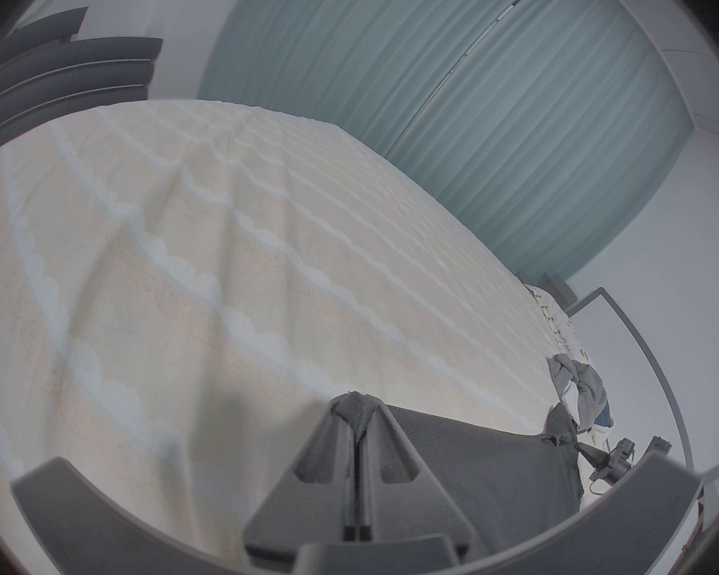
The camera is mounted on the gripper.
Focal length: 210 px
relative depth point (x=518, y=311) wrt point (x=172, y=238) (centimeters) = 48.4
spatial distance point (x=475, y=318) to point (x=518, y=311) (centimeters) = 42.7
point (x=378, y=280) depth (from camera) (centimeters) = 23.0
range point (x=378, y=280) to point (x=437, y=322) (centimeters) = 9.1
